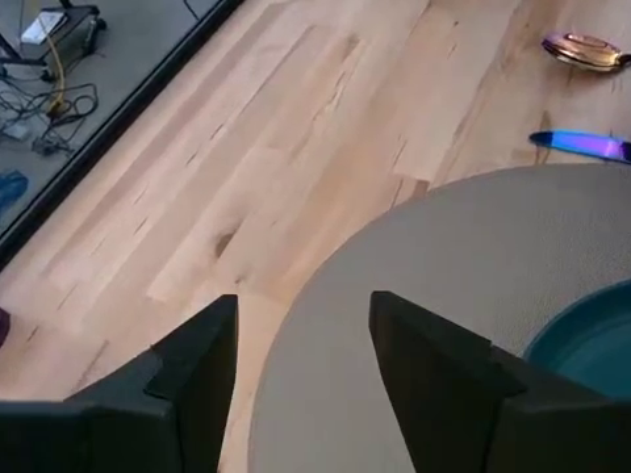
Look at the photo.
Aligning with the spoon @ (585, 51). Lateral correction? Vertical correction? No need to be exact.

right by 25 cm, then up by 8 cm

Does pointing the jaws straight at the round teal plate @ (609, 343) require an upward or a downward shift in the gripper camera image?

down

how far do the fingers have to go forward to get to the spoon @ (585, 51)
No need to be exact.

28 cm

Required end-effector translation to the knife @ (609, 149)? No need to be exact.

right by 23 cm, then up by 1 cm, then forward by 21 cm

Compared with the jaws, is the round teal plate @ (609, 343) on the left or the right?

right

